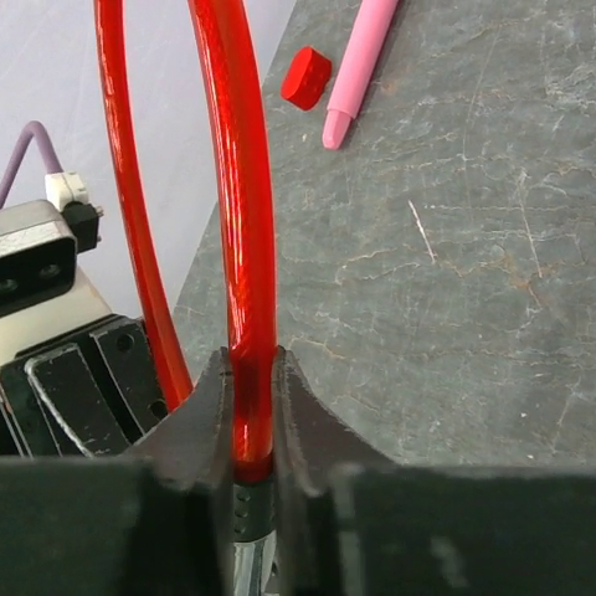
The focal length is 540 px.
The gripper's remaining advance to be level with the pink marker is 40.3 cm.
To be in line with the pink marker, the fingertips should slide 7.9 cm to the right.
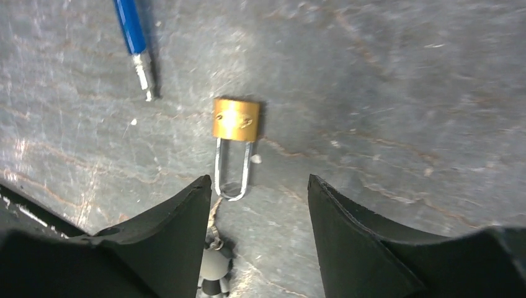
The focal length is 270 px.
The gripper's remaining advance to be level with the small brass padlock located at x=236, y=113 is 4.5 cm.
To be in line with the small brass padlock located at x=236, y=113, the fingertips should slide 1.5 cm to the left.
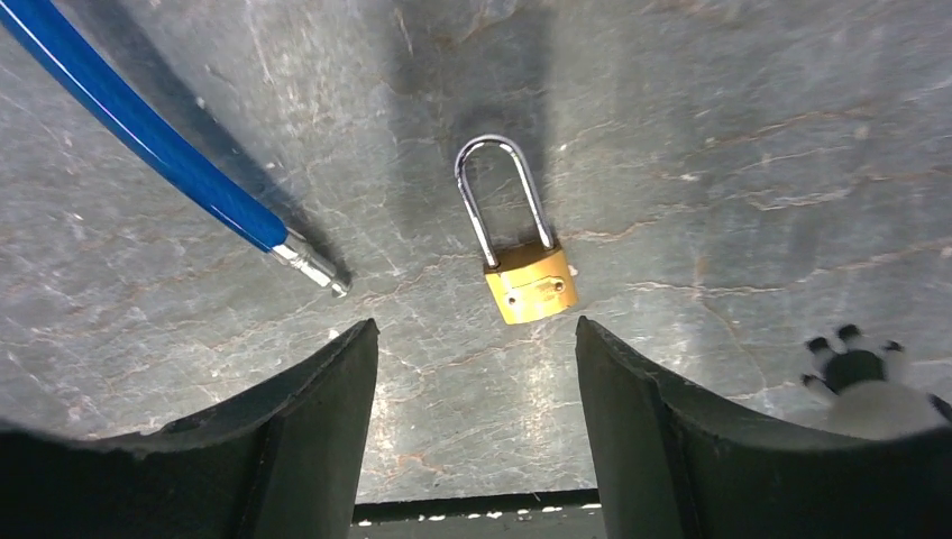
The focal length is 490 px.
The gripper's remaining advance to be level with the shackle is 5.3 cm.
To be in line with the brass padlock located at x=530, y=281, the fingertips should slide 1.9 cm to the right.
